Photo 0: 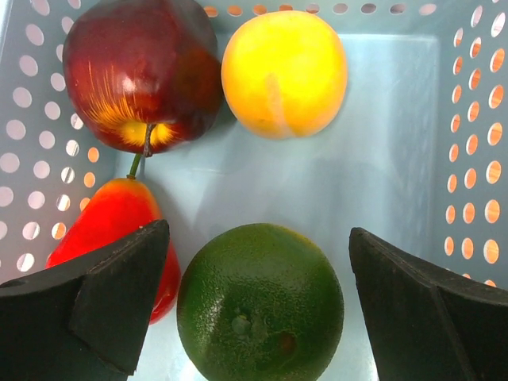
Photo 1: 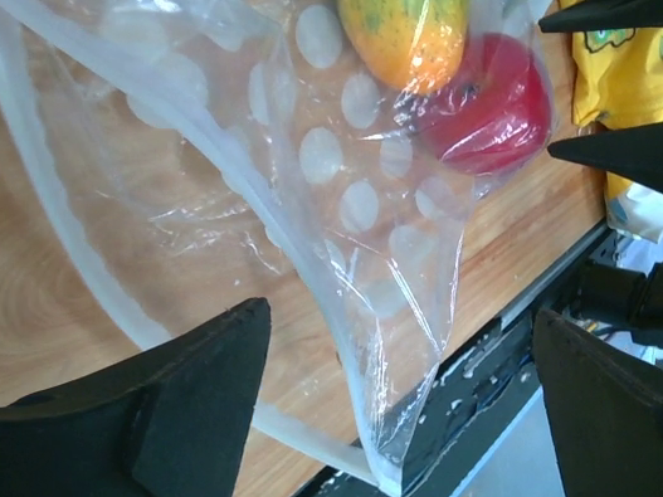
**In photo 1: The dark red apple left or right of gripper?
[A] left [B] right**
B

